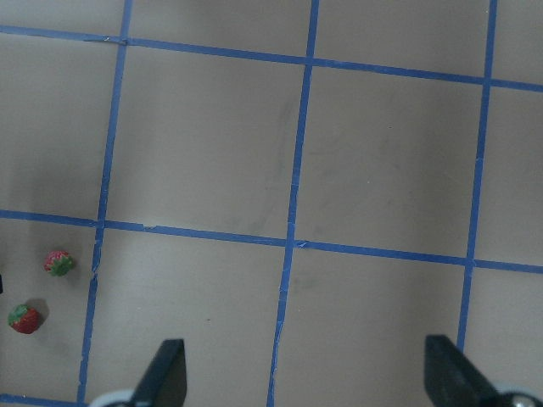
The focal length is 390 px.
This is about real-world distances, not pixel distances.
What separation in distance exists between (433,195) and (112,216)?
1.359ft

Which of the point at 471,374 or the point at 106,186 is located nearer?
the point at 471,374

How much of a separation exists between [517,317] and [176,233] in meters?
0.457

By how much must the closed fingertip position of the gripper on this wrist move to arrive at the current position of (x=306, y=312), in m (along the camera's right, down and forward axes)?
(0.032, 0.081, 0.347)

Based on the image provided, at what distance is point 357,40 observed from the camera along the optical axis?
0.508 m

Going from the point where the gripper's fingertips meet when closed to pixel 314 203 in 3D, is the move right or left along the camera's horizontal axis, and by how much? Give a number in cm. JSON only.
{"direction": "right", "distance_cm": 4.1}

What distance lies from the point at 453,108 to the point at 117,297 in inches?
19.55

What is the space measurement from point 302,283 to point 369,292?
88 mm

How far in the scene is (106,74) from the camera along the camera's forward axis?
0.502 metres

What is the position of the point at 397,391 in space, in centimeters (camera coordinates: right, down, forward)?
(16.2, 24.3, 51.1)

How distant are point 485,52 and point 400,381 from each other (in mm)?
443

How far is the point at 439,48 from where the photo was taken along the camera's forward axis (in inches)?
20.06

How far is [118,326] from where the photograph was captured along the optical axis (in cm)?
50.3

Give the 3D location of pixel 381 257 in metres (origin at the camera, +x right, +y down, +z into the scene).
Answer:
(0.141, 0.068, 0.510)

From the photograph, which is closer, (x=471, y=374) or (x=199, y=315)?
(x=471, y=374)

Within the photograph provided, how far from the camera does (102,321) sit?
50.2cm

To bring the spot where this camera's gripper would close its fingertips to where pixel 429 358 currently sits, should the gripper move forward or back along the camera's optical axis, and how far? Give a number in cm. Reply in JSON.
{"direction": "back", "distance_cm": 2.0}

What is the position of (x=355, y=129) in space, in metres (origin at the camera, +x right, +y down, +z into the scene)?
(0.106, -0.097, 0.508)

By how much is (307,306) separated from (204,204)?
0.613ft

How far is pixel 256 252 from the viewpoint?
0.506m

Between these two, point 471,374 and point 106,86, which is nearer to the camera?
point 471,374

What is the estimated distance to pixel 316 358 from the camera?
1.668 ft

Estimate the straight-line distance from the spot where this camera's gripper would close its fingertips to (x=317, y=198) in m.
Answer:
0.356

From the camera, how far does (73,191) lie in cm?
50.1

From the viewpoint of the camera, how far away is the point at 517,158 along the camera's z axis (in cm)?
51.2
